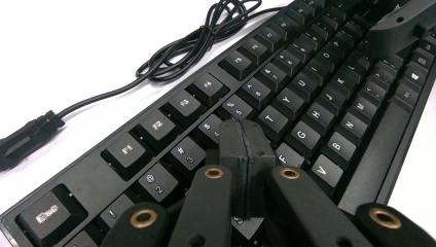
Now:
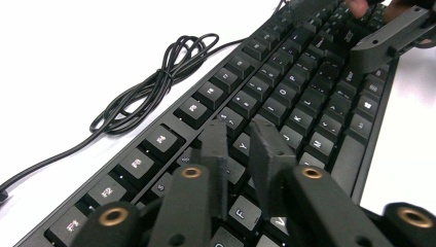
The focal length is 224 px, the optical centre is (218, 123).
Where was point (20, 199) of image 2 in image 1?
[74, 129]
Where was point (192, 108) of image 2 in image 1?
[237, 60]
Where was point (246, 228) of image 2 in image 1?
hidden
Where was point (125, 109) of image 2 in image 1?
[169, 60]
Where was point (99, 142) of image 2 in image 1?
[143, 88]
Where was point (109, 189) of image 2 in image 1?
[159, 123]
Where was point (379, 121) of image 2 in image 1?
[427, 94]
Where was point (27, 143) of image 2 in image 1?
[78, 82]
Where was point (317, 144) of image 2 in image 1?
[360, 106]
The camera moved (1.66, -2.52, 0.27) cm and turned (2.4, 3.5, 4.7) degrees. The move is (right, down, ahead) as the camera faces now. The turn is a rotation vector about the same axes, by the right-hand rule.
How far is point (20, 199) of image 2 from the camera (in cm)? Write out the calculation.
In image 1: (74, 129)
Lens distortion: small
With the camera's turn undone = (74, 129) rotated by (-2.4, -3.5, -4.7) degrees = (55, 152)
Disparity in y = 152 − 199 = -47 px
Pixels from centre = 152 − 123 = 29 px
Depth = (focal length × move down − pixels from centre × move ahead) / disparity = (224 × (-2.52) − 29 × 0.27) / (-47) = (-564.48 − 7.83) / (-47) = -572.31 / (-47) = 12.2 cm
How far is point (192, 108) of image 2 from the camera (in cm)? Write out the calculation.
In image 1: (237, 60)
Lens distortion: small
With the camera's turn undone = (237, 60) rotated by (-2.4, -3.5, -4.7) degrees = (218, 69)
Disparity in y = 69 − 108 = -39 px
Pixels from centre = 69 − 123 = -54 px
Depth = (focal length × move down − pixels from centre × move ahead) / disparity = (224 × (-2.52) − (-54) × 0.27) / (-39) = (-564.48 − (-14.58)) / (-39) = -549.9 / (-39) = 14.1 cm
